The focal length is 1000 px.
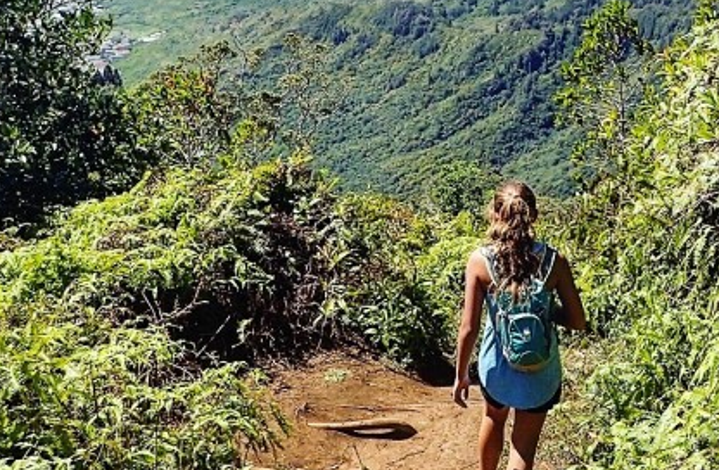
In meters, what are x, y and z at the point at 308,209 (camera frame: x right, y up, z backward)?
(-0.41, 0.20, -8.05)

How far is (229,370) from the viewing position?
15.2 feet

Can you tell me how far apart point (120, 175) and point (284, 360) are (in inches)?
167

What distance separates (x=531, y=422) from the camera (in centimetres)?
427

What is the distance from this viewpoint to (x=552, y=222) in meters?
11.2

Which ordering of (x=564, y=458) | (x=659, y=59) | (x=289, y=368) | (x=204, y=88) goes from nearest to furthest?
(x=564, y=458)
(x=659, y=59)
(x=289, y=368)
(x=204, y=88)

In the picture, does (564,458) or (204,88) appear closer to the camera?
(564,458)

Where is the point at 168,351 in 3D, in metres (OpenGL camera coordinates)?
(-0.89, -0.55, -4.73)

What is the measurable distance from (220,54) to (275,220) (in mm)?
21877

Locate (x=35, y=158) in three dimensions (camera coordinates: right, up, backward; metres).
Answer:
(-3.06, 0.73, -9.66)

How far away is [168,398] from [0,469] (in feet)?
3.24

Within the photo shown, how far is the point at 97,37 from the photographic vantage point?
10952 millimetres

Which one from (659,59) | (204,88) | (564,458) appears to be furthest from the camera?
(204,88)

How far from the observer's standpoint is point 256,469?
4830 millimetres

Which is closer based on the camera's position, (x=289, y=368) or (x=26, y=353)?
(x=26, y=353)

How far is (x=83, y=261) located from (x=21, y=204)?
12.3ft

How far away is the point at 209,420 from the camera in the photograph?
4.16 metres

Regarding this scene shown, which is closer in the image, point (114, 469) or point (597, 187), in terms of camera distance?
point (114, 469)

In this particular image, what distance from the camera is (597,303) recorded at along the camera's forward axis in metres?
6.04

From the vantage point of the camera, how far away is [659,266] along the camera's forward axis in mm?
4951

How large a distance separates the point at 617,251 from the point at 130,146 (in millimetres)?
6714

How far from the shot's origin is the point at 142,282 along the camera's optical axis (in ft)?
21.2

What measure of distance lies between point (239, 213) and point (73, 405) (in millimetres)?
3571
